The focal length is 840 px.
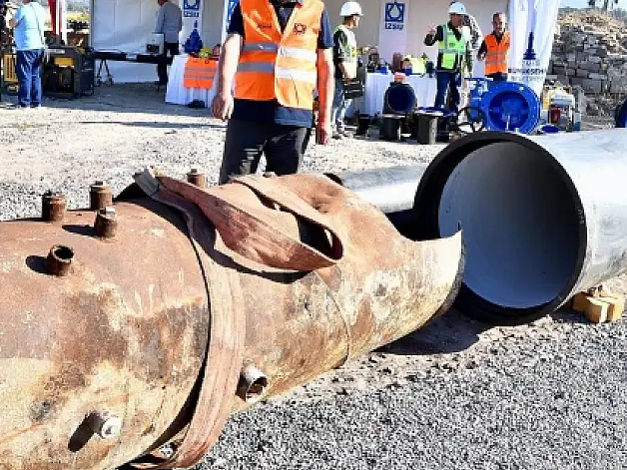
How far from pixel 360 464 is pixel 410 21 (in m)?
16.5

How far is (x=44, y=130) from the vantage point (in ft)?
31.7

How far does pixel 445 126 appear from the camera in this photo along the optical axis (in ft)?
37.3

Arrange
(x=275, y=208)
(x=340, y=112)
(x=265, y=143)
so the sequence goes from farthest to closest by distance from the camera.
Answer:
(x=340, y=112)
(x=265, y=143)
(x=275, y=208)

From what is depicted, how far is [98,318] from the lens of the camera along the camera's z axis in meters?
2.05

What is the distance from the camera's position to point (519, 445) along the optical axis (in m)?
3.19

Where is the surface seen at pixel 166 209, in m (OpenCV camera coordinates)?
(-0.46, -0.08, 2.57)

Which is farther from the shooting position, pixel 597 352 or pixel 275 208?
pixel 597 352

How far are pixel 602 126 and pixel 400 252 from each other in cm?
1316

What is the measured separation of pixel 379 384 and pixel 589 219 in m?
1.13

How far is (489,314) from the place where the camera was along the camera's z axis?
3.91 meters

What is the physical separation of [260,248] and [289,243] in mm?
91

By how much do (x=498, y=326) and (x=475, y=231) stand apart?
506 mm

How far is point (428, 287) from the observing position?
130 inches

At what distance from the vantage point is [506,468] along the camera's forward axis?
303cm

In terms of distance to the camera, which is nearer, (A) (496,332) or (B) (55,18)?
(A) (496,332)

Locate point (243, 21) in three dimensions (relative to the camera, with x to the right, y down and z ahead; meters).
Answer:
(-0.35, -1.07, 4.18)

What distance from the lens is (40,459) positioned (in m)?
1.97

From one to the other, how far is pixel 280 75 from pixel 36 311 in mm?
2435

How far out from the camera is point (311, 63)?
13.9 ft

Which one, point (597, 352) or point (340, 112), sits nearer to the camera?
point (597, 352)

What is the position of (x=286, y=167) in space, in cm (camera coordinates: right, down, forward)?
(-14, -35, 433)

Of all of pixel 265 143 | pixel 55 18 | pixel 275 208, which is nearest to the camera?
pixel 275 208
